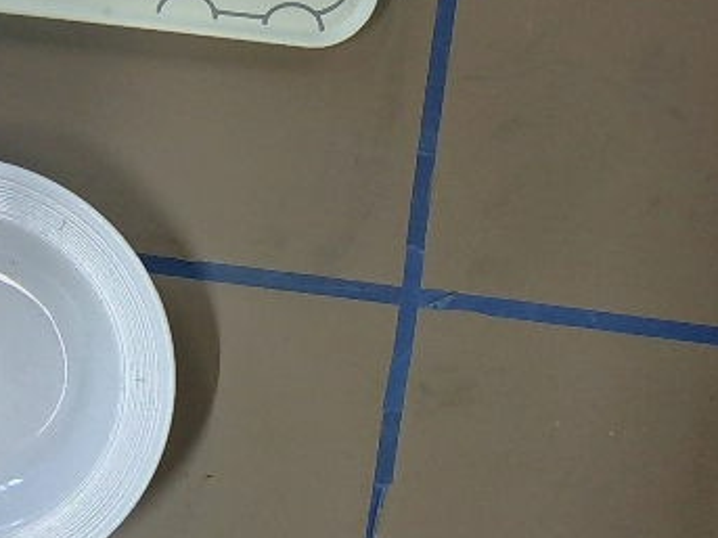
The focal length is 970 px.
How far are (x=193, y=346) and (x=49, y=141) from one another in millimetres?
132

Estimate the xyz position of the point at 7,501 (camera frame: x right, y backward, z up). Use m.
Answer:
(-0.182, -0.509, -0.120)

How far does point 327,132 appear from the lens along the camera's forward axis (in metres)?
0.511

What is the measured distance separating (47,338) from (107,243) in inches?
2.63

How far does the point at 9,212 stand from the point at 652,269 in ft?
1.089

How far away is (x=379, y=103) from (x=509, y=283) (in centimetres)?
11.7

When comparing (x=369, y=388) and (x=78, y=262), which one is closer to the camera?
(x=78, y=262)

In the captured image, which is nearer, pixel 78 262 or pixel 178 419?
pixel 78 262

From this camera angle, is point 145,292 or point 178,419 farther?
point 178,419

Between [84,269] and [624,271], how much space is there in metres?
0.280

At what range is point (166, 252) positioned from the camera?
515 millimetres

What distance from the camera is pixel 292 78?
50.8 centimetres

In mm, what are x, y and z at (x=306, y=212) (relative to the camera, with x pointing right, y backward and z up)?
(-28, -513, 30)

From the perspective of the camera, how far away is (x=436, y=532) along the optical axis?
525 millimetres

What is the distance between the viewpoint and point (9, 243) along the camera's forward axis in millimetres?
493

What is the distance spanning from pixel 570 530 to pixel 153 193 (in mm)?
285

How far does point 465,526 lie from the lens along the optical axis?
52.5 centimetres

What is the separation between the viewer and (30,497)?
1.667 ft

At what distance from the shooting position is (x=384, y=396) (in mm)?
520

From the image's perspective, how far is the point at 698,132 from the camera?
1.678ft

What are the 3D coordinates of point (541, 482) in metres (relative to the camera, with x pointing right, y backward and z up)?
(0.097, -0.523, -0.114)
